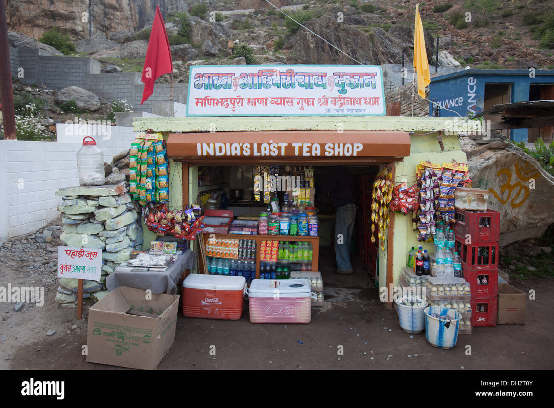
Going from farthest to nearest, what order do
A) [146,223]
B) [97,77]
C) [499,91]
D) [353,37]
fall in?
1. [353,37]
2. [97,77]
3. [499,91]
4. [146,223]

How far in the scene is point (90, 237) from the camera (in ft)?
16.8

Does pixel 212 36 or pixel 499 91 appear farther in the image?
pixel 212 36

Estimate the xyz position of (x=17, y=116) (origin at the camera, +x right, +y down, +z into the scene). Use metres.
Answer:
(-9.38, -3.16, 12.45)

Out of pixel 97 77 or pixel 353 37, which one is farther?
pixel 353 37

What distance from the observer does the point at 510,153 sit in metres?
6.67

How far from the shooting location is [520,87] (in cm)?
1289

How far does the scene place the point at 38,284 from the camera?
6.09 meters

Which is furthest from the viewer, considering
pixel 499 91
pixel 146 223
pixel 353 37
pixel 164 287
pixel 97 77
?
pixel 353 37

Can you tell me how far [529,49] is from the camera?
30.2 metres

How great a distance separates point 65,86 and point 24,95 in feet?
9.00

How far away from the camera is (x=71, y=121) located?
14273mm

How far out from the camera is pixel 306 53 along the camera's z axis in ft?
94.5

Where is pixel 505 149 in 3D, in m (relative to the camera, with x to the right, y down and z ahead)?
(4.47, -1.07, 6.75)

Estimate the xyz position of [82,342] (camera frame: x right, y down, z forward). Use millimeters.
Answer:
(-2630, 1869, 4660)

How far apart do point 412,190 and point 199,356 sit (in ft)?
13.0

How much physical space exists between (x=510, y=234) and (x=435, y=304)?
14.3 ft

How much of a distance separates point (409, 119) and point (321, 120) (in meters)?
1.40

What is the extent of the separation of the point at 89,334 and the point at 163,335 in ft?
2.83

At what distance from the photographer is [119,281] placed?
4.85 metres

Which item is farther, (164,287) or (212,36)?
(212,36)

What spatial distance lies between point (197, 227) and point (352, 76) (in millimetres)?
3795

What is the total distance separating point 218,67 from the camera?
6.27 m
